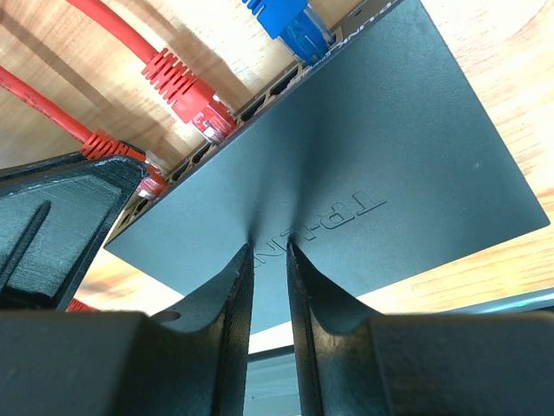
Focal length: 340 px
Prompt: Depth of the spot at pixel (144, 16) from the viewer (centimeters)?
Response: About 11.0 cm

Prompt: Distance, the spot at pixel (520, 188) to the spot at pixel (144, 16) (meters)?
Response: About 0.136 m

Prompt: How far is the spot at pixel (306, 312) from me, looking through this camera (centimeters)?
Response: About 8.2 cm

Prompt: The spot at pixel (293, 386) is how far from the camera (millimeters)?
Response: About 310 mm

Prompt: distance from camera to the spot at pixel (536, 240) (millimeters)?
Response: About 163 mm

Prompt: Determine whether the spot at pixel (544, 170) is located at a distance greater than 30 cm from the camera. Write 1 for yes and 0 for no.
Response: 0

